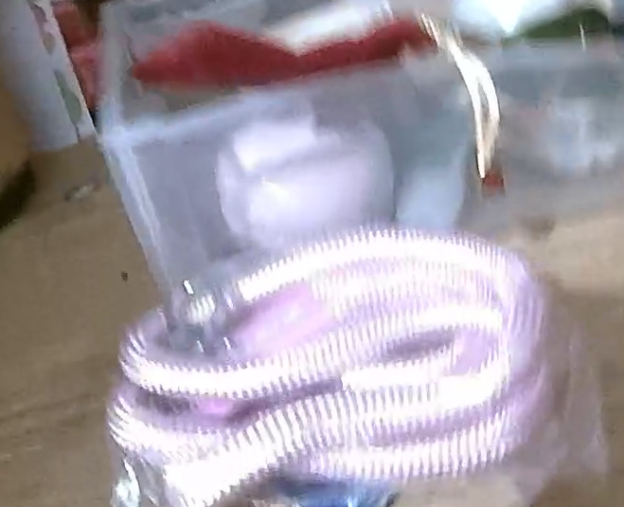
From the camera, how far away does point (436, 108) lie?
165 mm

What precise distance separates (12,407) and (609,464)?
0.625 feet

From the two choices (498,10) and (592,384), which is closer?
(592,384)

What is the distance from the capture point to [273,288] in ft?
0.542

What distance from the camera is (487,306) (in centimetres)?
14.2

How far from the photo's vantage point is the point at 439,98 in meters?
0.163

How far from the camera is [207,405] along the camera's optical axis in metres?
0.134

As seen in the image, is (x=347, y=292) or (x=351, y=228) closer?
(x=347, y=292)

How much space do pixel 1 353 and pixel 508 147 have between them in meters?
0.196

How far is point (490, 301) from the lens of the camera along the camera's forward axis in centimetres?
14.3

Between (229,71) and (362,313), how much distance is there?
78mm

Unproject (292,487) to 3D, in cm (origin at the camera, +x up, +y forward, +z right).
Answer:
(-5.6, 13.1, -0.5)

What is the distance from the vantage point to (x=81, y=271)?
0.225 meters

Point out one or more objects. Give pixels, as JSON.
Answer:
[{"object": "pink coiled cable", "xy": [342, 365]}]

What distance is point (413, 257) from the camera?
164mm

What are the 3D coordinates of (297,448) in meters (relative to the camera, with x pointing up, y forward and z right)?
(-0.041, 0.119, -0.003)

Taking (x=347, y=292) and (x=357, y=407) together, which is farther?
(x=347, y=292)
